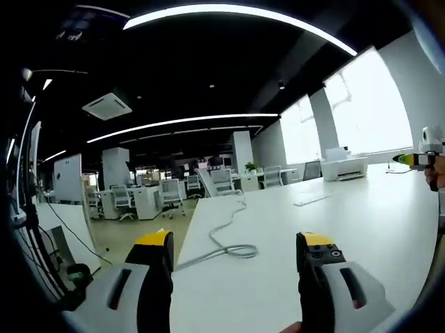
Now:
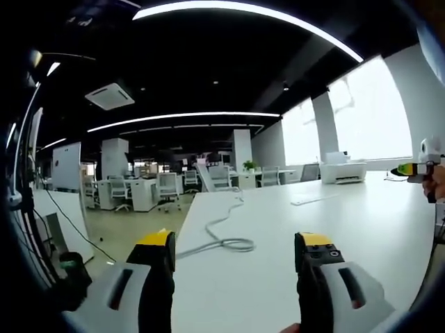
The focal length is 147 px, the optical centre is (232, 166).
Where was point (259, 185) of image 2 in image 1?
[262, 186]
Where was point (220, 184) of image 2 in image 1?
[222, 188]
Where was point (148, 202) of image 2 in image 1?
[152, 210]
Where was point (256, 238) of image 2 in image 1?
[259, 244]
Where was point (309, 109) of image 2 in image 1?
[307, 106]
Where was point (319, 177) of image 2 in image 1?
[321, 175]
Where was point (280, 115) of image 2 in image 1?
[278, 114]
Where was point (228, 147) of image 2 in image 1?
[228, 150]
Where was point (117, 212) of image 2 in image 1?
[122, 221]
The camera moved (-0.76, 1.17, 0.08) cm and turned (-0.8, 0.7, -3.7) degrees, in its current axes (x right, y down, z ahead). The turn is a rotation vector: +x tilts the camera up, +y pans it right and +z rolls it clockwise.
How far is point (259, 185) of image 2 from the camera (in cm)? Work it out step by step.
In image 1: (262, 186)
Lens distortion: small
Without the rotation = (262, 186) rotated by (0.8, -0.7, 3.7) degrees = (259, 186)
Shift in y = 186 − 185 = 1 px, too small to triangulate
Depth ≈ 364.5 cm
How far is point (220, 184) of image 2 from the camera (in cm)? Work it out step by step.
In image 1: (222, 188)
Lens distortion: small
Without the rotation = (222, 188) rotated by (0.8, -0.7, 3.7) degrees = (219, 185)
Shift in x = 219 − 220 = -1 px, too small to triangulate
Depth ≈ 313.2 cm
